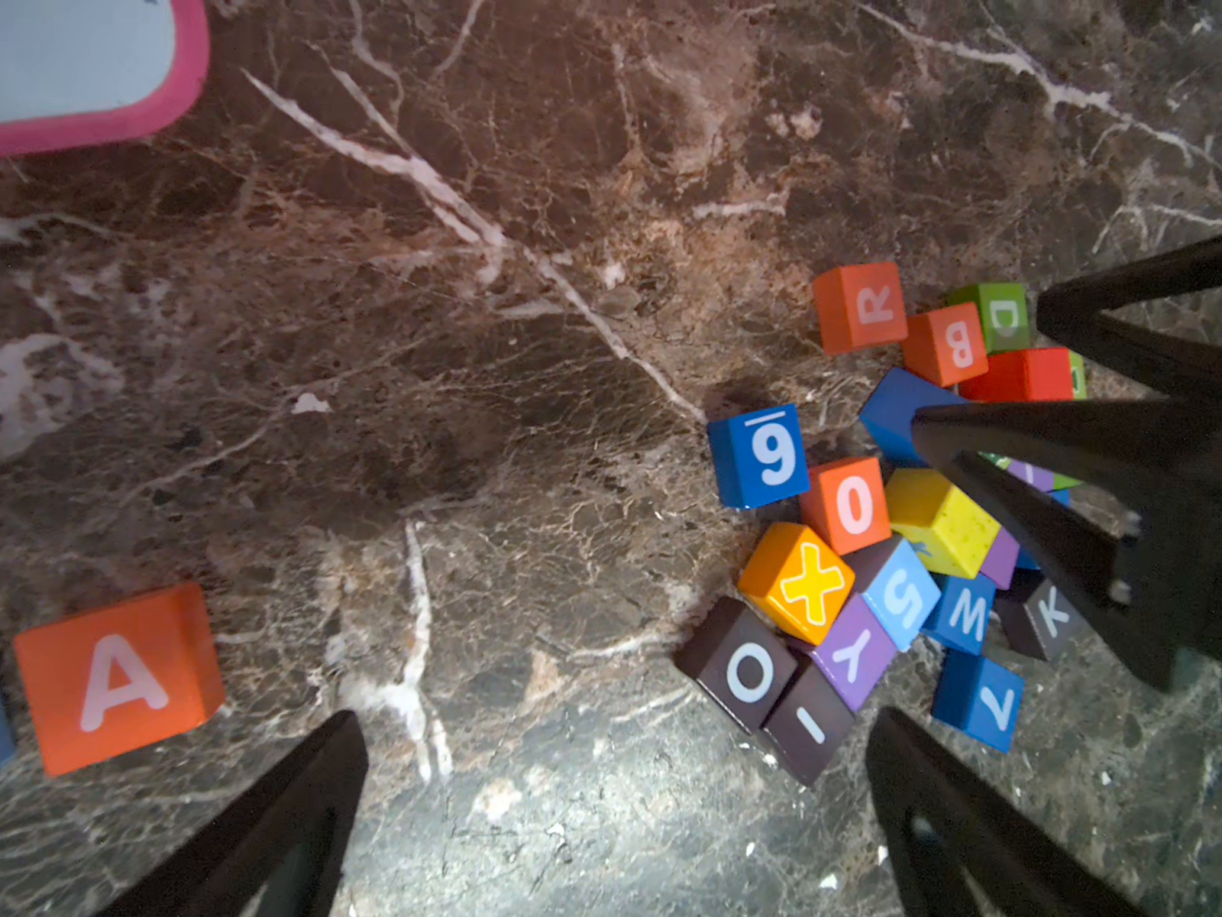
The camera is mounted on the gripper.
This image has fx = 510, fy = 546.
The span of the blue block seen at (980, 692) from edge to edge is 3.4 centimeters.
